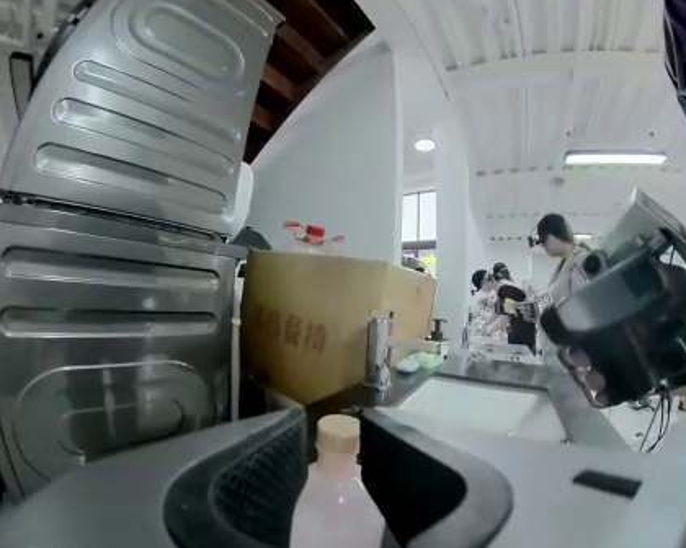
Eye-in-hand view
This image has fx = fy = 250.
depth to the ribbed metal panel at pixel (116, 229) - 343 mm
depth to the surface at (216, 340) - 506 mm
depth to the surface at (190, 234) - 468 mm
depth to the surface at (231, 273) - 542 mm
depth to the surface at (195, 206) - 470 mm
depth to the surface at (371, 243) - 1257 mm
